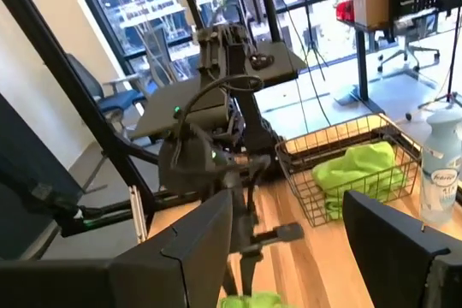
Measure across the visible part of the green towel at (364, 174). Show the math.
Actual size ≈ 16.9 cm
Edges: (324, 191), (394, 163)
Size in pixels = √((394 − 324)² + (191 − 163)²) = 75 px
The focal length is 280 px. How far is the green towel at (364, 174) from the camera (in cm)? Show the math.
Depth = focal length × actual size / size in pixels = 280 × 16.9 / 75 = 63.1 cm
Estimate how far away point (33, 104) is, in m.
2.73
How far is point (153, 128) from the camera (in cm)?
115.8
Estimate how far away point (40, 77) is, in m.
2.88
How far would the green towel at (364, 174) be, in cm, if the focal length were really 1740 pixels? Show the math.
Depth = focal length × actual size / size in pixels = 1740 × 16.9 / 75 = 392.1 cm
